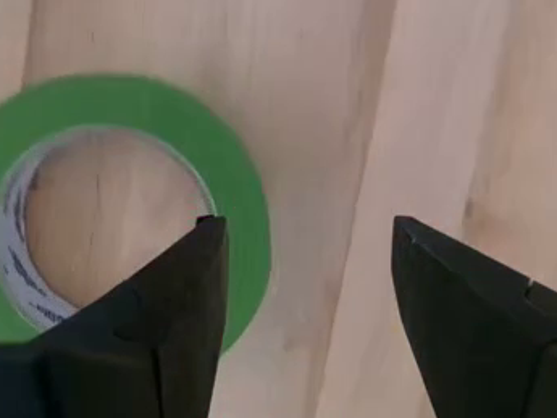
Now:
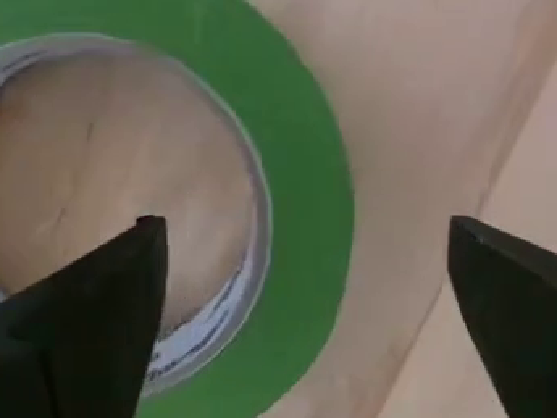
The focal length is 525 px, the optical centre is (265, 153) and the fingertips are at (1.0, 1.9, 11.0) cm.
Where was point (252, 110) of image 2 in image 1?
[193, 151]
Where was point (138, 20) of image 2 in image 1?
[111, 114]
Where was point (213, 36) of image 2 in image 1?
[159, 111]
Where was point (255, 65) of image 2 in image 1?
[186, 124]
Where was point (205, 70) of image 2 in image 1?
[158, 132]
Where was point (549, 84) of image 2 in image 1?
[383, 88]
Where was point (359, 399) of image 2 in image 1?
[316, 330]
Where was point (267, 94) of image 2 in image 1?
[196, 140]
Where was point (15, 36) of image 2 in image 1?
[43, 138]
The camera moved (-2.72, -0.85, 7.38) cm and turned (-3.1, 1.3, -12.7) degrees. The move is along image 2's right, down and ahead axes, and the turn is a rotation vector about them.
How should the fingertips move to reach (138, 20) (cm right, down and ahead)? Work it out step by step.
In image 1: (111, 114)
Lens distortion: small
Without the rotation = (111, 114) rotated by (3.1, -1.3, 12.7) degrees = (113, 50)
Shift in y = 50 − 20 = 30 px
Pixels from centre = 50 − 153 = -103 px
Depth = (focal length × move down − pixels from centre × move ahead) / shift = (525 × (-0.85) − (-103) × 7.38) / 30 = (-446.25 − (-760.14)) / 30 = 313.89 / 30 = 10.5 cm
Right of the camera = (x − centre x) × depth / focal length = (138 − 265) × 10.5 / 525 = -2.5 cm
Down from the camera = (y − centre y) × depth / focal length = (20 − 153) × 10.5 / 525 = -2.7 cm
From the fingertips = (right, down, depth) − fingertips = (-2.5, -2.7, 10.5) − (1.0, 1.9, 11.0) = (-3.5, -4.6, -0.5) cm
Would closing now pinch that exact spot? no
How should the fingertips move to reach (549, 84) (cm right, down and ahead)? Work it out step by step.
In image 1: (383, 88)
Lens distortion: small
Without the rotation = (383, 88) rotated by (3.1, -1.3, 12.7) degrees = (386, 86)
Shift in x = 386 − 549 = -163 px
Pixels from centre = 386 − 265 = 121 px
Depth = (focal length × move right − pixels from centre × move ahead) / shift = (525 × (-2.72) − 121 × 7.38) / (-163) = (-1428 − 892.98) / (-163) = -2320.98 / (-163) = 14.2 cm
Right of the camera = (x − centre x) × depth / focal length = (549 − 265) × 14.2 / 525 = 7.7 cm
Down from the camera = (y − centre y) × depth / focal length = (84 − 153) × 14.2 / 525 = -1.9 cm
From the fingertips = (right, down, depth) − fingertips = (7.7, -1.9, 14.2) − (1.0, 1.9, 11.0) = (6.7, -3.8, 3.2) cm
Would closing now pinch that exact spot? no
